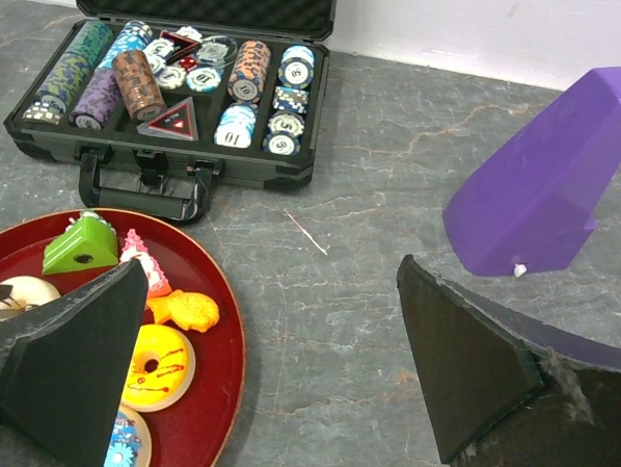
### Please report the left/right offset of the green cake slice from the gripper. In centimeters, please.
left 17 centimetres

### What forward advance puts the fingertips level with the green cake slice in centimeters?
15 centimetres

